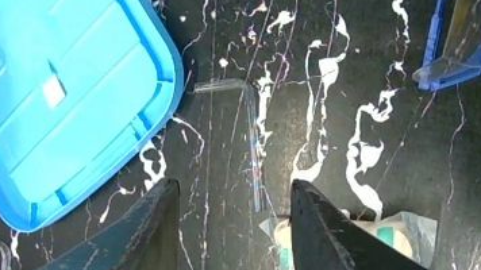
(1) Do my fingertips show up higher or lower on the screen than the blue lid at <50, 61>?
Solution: Lower.
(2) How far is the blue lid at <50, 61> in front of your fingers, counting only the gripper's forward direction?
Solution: 10.0 in.
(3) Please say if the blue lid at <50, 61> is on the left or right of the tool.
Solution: Left.
